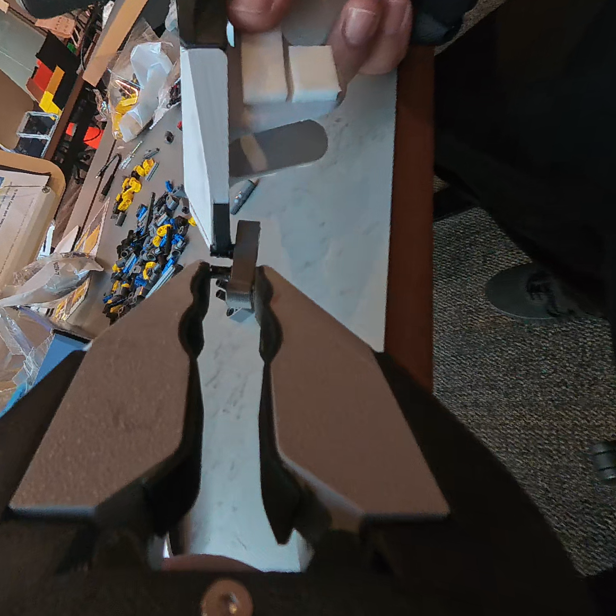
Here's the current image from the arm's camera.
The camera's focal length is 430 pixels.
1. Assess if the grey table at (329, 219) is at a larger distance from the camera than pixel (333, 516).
yep
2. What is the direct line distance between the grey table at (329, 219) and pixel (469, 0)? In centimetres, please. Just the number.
10.4
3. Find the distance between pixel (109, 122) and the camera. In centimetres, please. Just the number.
87.2
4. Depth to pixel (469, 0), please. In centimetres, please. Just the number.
19.4
